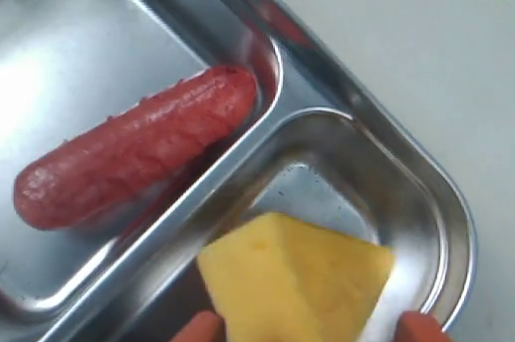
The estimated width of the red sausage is 2.7 centimetres.
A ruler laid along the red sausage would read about 9.4 centimetres.
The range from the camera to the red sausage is 17.4 centimetres.
